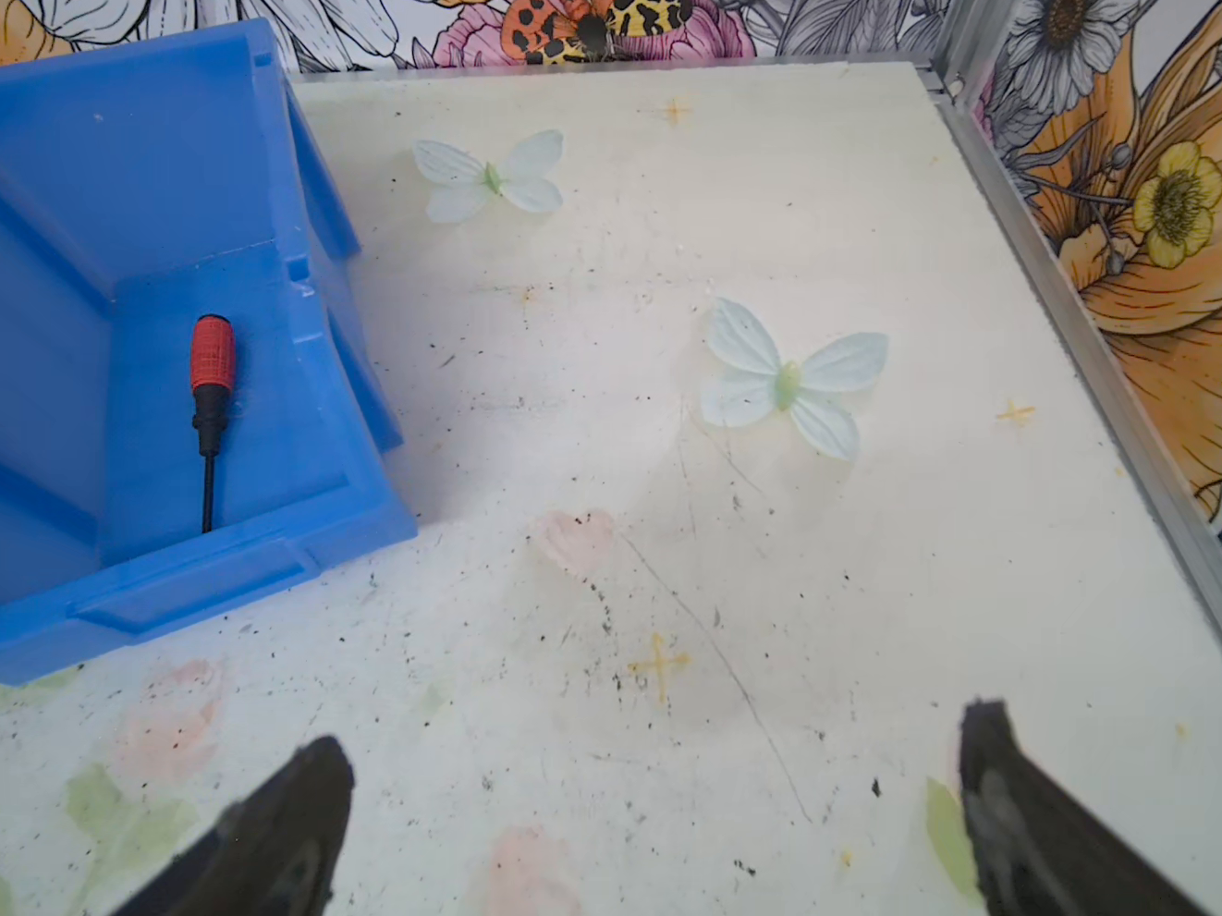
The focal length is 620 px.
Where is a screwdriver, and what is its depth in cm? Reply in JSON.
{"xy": [213, 335], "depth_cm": 32.3}
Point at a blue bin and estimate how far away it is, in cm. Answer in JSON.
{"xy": [102, 196], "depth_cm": 32.6}
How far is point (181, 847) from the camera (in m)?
0.231
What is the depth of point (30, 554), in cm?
24.3
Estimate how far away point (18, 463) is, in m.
0.254
